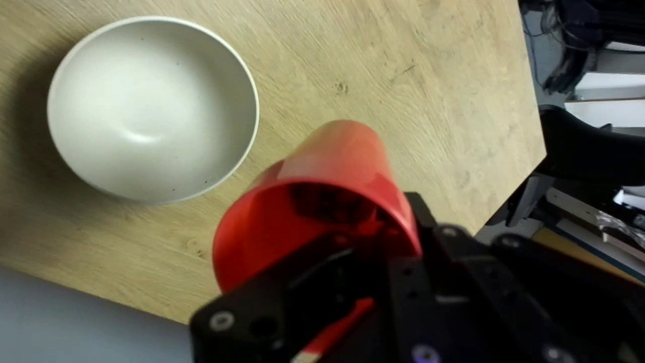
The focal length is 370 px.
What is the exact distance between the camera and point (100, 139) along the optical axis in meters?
0.29

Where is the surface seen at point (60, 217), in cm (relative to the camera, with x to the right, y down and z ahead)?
(-23.2, 3.1, 32.4)

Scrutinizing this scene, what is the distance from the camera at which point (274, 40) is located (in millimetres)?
362

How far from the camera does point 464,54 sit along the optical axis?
19.87 inches

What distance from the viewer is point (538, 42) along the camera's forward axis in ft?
6.58

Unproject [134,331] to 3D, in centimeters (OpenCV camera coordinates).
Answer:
(-21.3, 16.7, 41.3)

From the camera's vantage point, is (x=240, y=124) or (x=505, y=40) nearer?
(x=240, y=124)

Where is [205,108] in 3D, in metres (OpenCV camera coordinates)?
(-0.109, -0.068, 0.337)

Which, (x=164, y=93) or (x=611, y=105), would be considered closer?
(x=164, y=93)

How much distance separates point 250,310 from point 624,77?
2741 millimetres

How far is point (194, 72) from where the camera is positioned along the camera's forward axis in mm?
317

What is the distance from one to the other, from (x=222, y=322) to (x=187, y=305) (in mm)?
393

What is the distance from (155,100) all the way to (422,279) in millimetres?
295

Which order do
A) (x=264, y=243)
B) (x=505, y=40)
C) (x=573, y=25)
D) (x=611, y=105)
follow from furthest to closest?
(x=611, y=105), (x=573, y=25), (x=505, y=40), (x=264, y=243)

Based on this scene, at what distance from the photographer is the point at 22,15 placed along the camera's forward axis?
0.26m

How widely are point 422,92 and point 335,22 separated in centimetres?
16.7

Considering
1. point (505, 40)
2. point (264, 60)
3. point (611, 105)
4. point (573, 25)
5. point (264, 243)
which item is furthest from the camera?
point (611, 105)

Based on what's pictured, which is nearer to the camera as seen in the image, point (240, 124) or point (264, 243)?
point (264, 243)

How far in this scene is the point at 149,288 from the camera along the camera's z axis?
401 mm

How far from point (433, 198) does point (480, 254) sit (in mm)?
512

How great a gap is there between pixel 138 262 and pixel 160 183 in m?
0.11

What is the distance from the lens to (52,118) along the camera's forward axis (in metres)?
0.24

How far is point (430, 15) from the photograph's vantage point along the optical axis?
0.45 metres
